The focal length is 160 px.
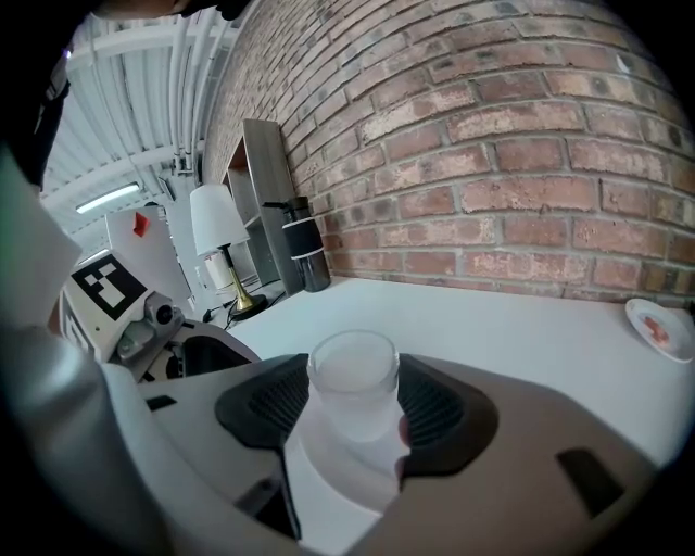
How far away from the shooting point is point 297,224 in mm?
375

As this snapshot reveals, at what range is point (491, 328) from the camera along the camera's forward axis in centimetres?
18.3

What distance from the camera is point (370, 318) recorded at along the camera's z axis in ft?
0.931

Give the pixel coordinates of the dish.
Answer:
(326, 472)

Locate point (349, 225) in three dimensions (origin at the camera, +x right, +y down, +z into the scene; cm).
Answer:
(-0.7, -13.4, 41.9)

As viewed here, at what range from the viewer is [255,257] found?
0.644 m

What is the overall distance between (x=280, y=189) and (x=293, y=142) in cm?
16.1

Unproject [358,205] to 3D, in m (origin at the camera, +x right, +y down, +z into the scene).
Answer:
(0.017, -0.169, 0.374)

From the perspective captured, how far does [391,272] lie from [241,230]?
417 mm

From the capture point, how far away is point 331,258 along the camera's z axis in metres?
0.522

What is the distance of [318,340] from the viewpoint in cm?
25.9

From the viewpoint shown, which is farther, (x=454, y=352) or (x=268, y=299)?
(x=268, y=299)

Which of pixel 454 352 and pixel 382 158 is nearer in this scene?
pixel 454 352

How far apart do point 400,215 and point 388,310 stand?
192 millimetres

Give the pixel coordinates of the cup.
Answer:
(353,380)

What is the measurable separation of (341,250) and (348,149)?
268 mm

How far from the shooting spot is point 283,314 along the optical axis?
0.365 meters

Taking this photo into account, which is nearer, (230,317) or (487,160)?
(487,160)

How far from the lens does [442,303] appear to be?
0.880 feet
